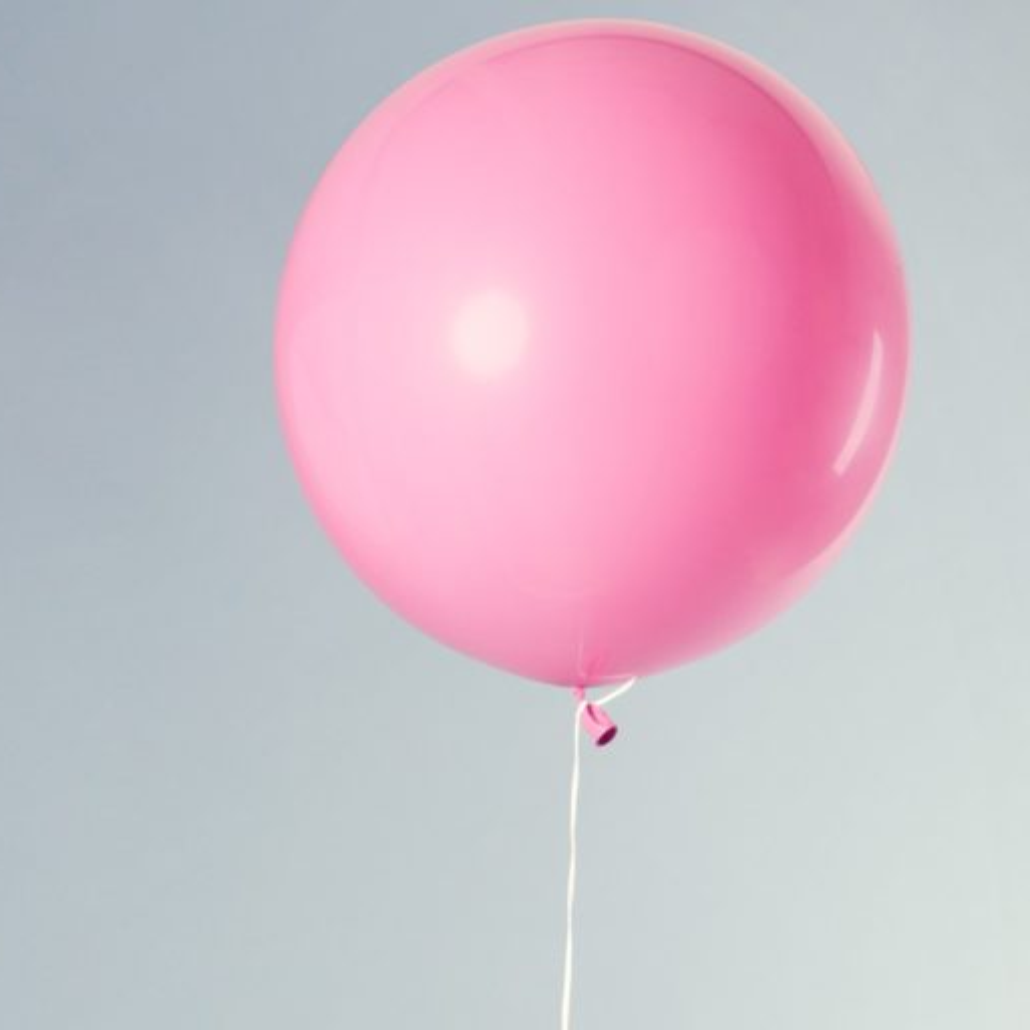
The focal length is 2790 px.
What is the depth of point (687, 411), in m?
1.206
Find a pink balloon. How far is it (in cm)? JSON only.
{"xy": [592, 349], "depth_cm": 120.1}
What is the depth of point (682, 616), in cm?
127.1
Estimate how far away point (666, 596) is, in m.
1.256
